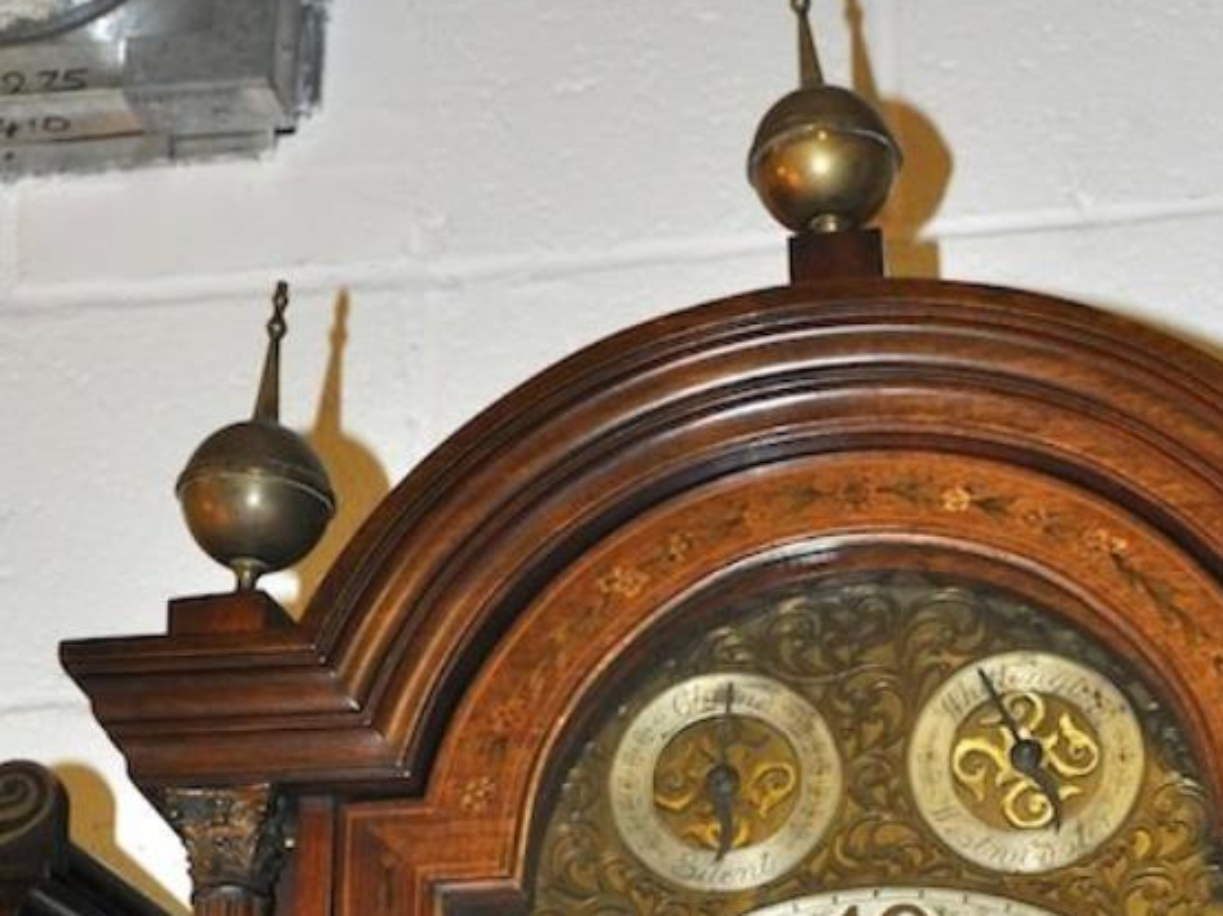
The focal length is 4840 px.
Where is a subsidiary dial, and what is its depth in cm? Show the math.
Pixel: (725, 782)
Opposite edges: (617, 826), (833, 738)
Size in the image = √((833 − 617)² + (826 − 738)²) = 233 px
Real size ≈ 8.6 cm
Distance from the camera = focal length × real size ÷ size in the image = 4840 × 8.6 ÷ 233 = 178.6 cm
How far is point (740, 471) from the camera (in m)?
1.808
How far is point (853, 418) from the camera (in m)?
1.799
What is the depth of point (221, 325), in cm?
220.8
